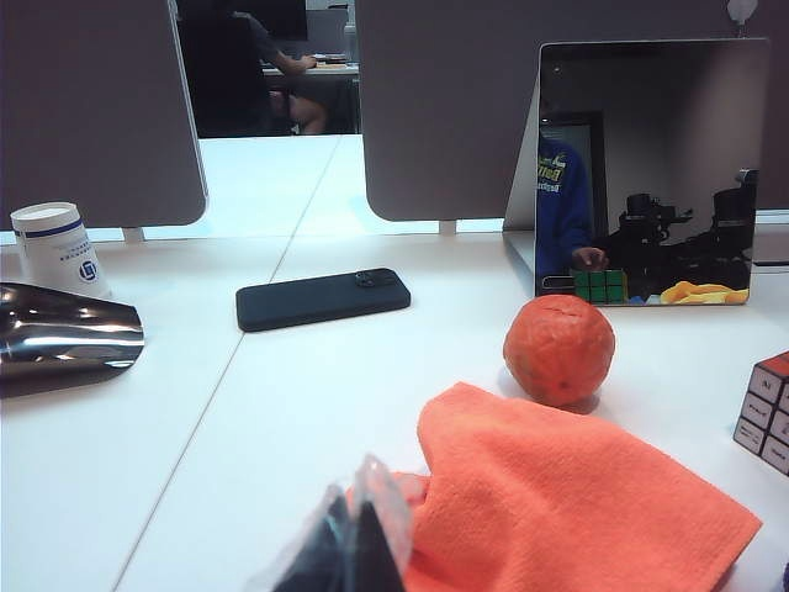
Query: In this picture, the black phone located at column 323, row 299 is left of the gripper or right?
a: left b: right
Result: a
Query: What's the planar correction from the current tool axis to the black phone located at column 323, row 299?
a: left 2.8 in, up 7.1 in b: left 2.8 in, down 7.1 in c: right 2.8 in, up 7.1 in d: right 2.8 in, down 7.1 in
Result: b
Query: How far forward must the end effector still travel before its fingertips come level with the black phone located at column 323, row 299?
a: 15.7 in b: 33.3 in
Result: a
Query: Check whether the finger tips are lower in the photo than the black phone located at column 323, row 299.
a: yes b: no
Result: a
